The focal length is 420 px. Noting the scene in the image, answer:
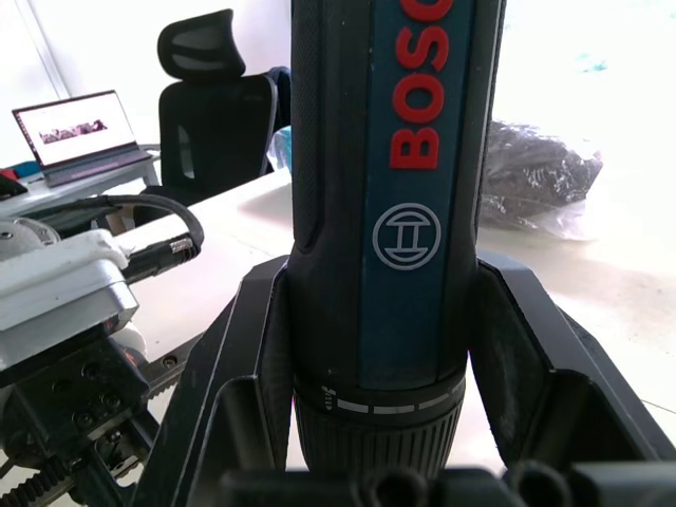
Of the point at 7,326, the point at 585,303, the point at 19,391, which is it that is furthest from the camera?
the point at 585,303

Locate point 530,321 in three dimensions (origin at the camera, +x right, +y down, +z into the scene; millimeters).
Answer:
(30, 11, 65)

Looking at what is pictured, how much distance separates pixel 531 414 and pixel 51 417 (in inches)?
5.67

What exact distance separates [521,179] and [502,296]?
41.4cm

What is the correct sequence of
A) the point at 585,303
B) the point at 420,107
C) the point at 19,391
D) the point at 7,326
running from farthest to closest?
the point at 585,303 → the point at 19,391 → the point at 7,326 → the point at 420,107

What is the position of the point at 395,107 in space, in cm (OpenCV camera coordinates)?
(0.9, -2.2, 6.2)

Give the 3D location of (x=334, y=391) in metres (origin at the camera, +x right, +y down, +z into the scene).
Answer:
(-0.001, 0.027, 0.080)

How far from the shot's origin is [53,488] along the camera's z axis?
13.5cm

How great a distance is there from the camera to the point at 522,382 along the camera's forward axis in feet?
0.211

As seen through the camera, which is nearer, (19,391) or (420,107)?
(420,107)

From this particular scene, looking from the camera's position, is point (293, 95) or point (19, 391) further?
point (19, 391)

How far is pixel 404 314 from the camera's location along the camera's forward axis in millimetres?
73

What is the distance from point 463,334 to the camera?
78 mm

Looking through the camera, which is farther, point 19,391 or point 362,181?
point 19,391

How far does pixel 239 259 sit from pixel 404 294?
1.509 ft

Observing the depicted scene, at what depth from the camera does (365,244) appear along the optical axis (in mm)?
69

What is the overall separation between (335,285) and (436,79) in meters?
0.037

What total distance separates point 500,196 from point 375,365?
433 mm

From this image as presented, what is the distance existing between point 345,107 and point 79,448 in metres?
0.144

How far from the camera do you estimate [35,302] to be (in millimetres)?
97

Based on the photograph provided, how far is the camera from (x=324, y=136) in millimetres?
66

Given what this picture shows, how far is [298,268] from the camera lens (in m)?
0.077

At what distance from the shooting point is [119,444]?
0.471 feet
